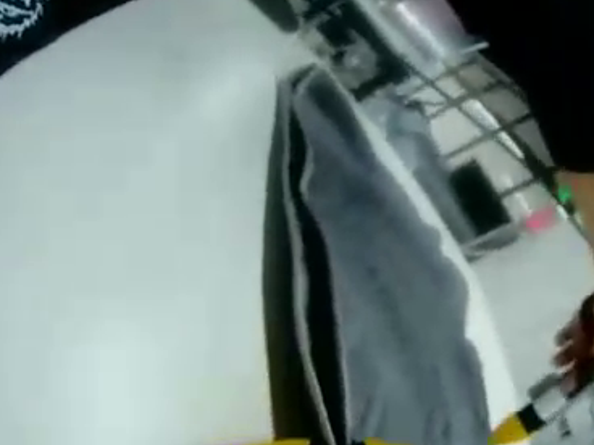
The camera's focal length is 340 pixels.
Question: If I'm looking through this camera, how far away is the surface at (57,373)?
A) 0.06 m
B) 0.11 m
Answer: A) 0.06 m

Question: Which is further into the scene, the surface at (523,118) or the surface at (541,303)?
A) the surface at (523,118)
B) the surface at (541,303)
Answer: A) the surface at (523,118)

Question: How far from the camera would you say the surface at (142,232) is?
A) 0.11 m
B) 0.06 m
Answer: A) 0.11 m

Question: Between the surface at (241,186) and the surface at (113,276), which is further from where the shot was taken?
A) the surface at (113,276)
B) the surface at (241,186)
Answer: B) the surface at (241,186)

